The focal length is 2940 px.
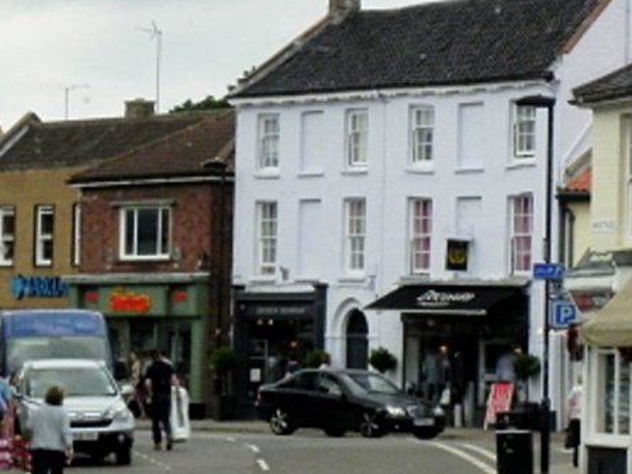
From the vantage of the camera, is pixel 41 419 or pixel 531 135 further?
pixel 531 135

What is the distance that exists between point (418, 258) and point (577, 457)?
1078 inches

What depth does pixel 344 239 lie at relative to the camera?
79373mm

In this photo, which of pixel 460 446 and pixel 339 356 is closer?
pixel 460 446

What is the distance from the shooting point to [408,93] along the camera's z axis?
253 feet

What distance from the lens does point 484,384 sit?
75.1m

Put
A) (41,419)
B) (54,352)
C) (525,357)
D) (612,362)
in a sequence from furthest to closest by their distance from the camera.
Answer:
1. (525,357)
2. (54,352)
3. (612,362)
4. (41,419)

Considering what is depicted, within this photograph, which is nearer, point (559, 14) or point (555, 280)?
point (555, 280)

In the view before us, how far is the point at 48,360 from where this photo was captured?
50774mm

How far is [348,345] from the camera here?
79.3 m

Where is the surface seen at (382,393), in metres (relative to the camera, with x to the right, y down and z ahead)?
(1.47, 3.48, 65.56)

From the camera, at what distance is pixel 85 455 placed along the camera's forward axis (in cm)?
5036

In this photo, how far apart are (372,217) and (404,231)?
1334 millimetres

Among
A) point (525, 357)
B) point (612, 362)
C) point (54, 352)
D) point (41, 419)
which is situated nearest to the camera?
point (41, 419)

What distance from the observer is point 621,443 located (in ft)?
149

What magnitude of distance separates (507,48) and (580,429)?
93.7ft

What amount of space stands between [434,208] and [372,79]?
14.1 feet

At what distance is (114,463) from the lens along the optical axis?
165ft

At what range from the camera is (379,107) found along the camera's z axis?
78.2 m

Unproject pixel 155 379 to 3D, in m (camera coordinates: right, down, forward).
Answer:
(-2.91, 2.58, 53.71)

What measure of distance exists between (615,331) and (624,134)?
492cm

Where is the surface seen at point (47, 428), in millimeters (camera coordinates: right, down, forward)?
(-3292, 2346, 36325)

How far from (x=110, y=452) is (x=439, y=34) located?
3106 cm
